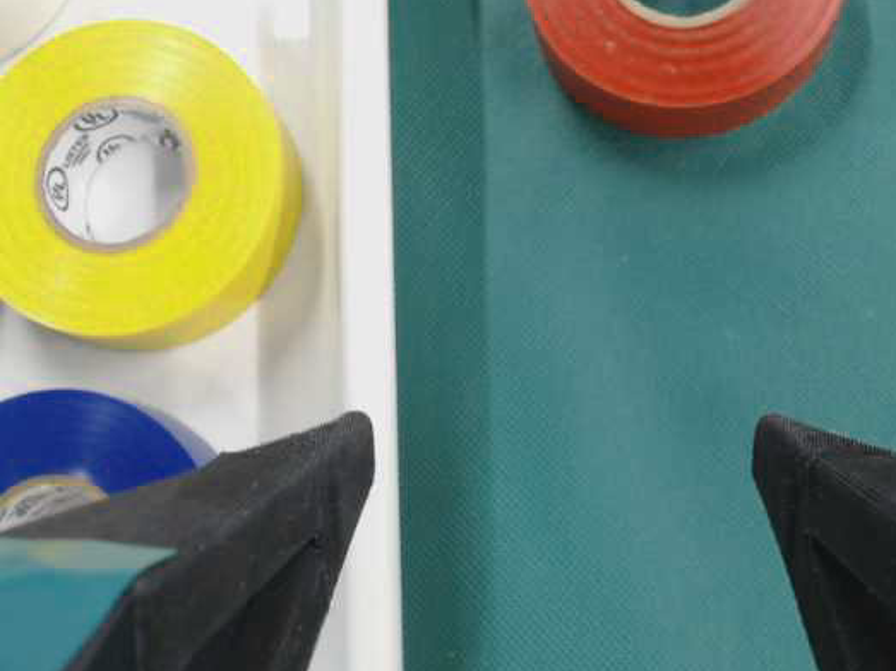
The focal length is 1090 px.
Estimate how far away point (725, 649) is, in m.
0.237
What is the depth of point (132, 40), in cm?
24.8
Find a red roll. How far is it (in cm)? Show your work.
Location: (686, 55)
Edge pixels: (554, 65), (814, 65)
Size in the image = 814 - 554 = 260 px
Real size ≈ 5.8 cm
Distance = focal length · real size / size in the image = 1090 · 5.8 / 260 = 24.3 cm
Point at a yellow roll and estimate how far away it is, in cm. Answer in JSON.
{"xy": [136, 182], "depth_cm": 26.5}
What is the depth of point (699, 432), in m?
0.245
